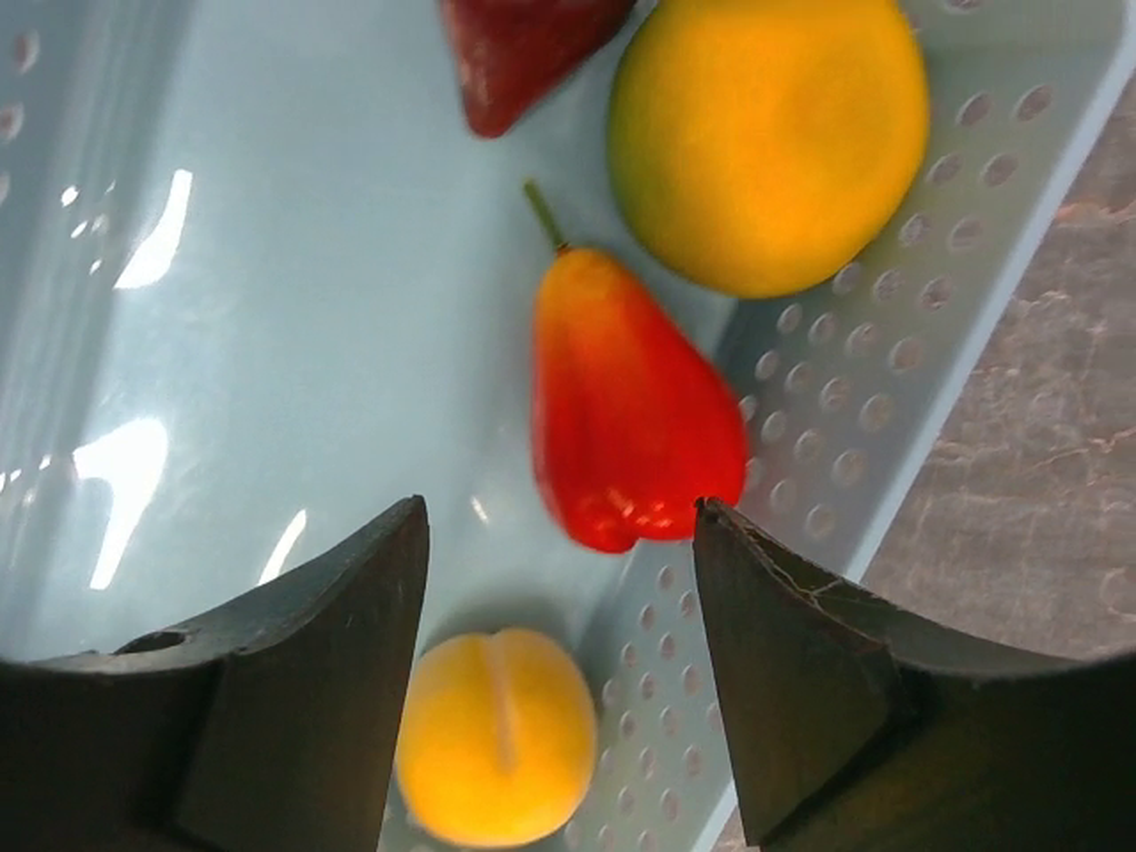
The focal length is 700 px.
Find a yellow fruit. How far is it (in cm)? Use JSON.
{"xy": [771, 123], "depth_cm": 14.3}
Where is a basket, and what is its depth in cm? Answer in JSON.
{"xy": [274, 267], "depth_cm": 18.6}
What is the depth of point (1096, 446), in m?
0.281
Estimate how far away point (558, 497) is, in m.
0.175
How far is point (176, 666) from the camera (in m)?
0.060
